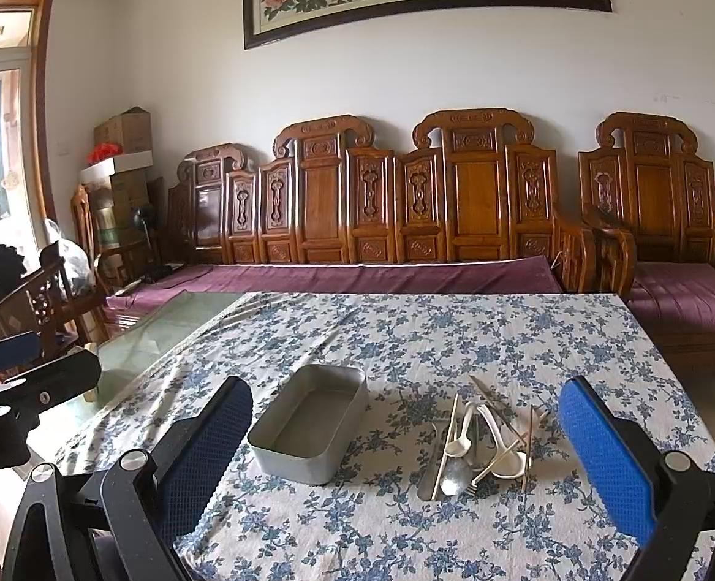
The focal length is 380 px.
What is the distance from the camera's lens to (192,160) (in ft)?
6.392

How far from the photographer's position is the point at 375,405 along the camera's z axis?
592mm

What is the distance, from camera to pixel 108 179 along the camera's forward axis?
1744 millimetres

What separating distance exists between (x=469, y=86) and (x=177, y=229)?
5.759 ft

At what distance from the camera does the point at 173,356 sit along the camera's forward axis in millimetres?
814

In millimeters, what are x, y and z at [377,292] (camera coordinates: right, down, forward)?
(68, 8, 1315)

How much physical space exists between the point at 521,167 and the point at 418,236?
1.734 feet

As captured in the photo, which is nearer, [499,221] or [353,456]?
[353,456]

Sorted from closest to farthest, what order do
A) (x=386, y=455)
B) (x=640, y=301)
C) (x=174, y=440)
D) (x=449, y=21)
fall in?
(x=174, y=440)
(x=386, y=455)
(x=640, y=301)
(x=449, y=21)

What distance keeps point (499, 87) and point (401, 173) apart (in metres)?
0.583

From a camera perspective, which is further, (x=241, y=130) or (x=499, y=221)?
(x=241, y=130)

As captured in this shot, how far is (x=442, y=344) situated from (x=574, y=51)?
142.2cm

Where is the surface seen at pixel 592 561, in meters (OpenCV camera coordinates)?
(0.231, 0.290, 0.260)

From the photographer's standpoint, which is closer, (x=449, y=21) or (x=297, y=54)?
(x=449, y=21)

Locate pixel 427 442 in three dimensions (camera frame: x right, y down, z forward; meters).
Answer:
(0.094, 0.216, 0.496)

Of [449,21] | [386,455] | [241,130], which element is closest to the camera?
[386,455]

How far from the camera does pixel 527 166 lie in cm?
138.0

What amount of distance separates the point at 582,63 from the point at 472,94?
1.732 feet

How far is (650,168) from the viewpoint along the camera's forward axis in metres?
1.173

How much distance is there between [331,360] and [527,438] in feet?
1.331

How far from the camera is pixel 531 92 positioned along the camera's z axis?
4.327ft

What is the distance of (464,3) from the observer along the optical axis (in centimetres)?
125.1

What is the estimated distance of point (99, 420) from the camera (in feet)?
1.932
